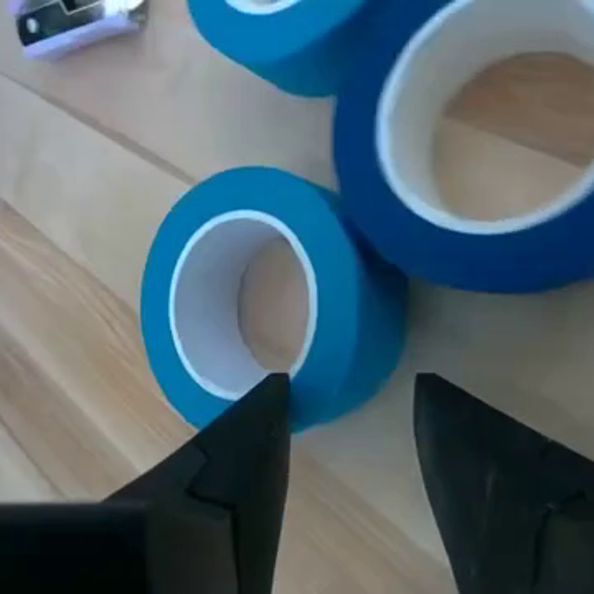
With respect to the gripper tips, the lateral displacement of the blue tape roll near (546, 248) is 1 in to the right.
